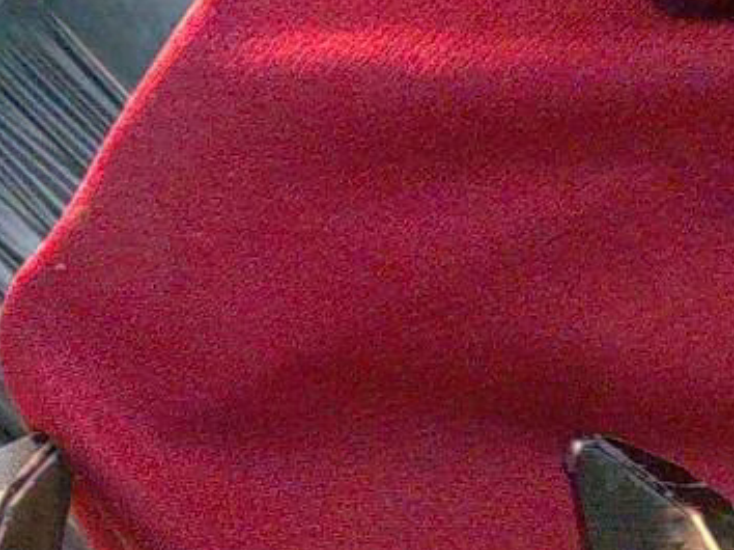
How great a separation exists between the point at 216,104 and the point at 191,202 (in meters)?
0.020

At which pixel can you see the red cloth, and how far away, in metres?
(436, 266), 0.104 metres

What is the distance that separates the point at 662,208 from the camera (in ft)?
0.357

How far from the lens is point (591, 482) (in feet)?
0.332

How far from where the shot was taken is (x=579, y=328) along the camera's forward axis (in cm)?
10.6

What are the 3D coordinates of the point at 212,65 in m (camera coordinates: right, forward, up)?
(-0.022, 0.117, 0.029)

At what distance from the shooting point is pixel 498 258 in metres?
0.105

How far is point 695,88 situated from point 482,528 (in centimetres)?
6.1

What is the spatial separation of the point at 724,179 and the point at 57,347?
0.285ft

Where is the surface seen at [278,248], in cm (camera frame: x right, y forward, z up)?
(-1.1, 10.2, 0.3)

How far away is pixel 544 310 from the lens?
106mm

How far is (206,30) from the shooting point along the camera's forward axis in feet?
0.386

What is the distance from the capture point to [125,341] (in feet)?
0.329

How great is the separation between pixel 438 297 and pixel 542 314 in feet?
0.043

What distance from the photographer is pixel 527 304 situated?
0.346 ft
